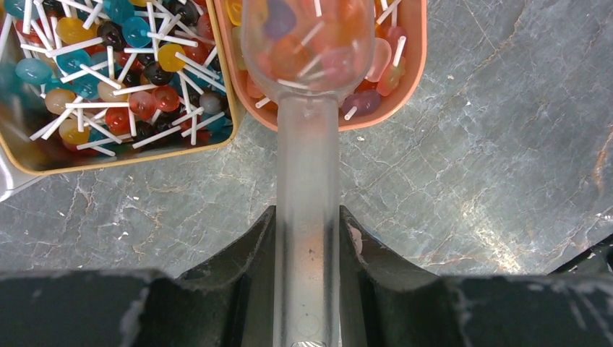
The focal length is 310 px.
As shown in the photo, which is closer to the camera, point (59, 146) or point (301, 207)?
point (301, 207)

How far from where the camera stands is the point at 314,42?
0.126 metres

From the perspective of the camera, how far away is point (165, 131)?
185mm

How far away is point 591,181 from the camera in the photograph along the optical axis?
25.5 cm

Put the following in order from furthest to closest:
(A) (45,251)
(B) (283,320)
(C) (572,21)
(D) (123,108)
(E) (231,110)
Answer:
(A) (45,251) > (C) (572,21) > (D) (123,108) > (E) (231,110) > (B) (283,320)

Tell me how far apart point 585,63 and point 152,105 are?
0.288 metres

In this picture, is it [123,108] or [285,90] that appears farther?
[123,108]

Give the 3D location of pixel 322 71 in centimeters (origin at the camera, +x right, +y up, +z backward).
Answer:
(0.5, 4.2, -12.7)

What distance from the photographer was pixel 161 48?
6.34 inches

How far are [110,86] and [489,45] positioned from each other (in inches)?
9.18

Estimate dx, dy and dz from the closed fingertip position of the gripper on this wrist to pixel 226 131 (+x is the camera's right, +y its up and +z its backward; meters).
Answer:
(-0.049, 0.044, -0.038)

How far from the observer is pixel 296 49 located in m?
0.126

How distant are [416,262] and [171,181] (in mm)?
207

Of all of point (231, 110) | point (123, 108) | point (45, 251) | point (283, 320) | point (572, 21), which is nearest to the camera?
point (283, 320)

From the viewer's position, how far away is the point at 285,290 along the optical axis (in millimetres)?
117

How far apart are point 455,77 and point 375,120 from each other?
84 mm

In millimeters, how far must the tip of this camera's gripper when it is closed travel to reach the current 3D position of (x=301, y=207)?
27

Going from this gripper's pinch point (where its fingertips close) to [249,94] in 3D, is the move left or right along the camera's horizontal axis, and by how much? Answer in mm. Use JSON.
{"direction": "left", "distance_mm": 31}

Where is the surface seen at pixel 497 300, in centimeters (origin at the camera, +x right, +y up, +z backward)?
(2.0, -1.3, -3.3)

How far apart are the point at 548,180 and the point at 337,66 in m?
0.224

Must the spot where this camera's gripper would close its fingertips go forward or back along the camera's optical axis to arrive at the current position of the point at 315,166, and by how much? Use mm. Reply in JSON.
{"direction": "back", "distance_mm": 24}

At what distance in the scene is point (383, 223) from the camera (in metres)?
0.250

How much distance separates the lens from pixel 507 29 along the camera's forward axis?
20.4cm

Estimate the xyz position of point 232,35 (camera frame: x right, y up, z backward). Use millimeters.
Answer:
(-40, 70, -156)

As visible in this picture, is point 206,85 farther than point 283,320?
Yes

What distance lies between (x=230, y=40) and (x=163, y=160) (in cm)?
10.2

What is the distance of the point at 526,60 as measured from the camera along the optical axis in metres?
0.213
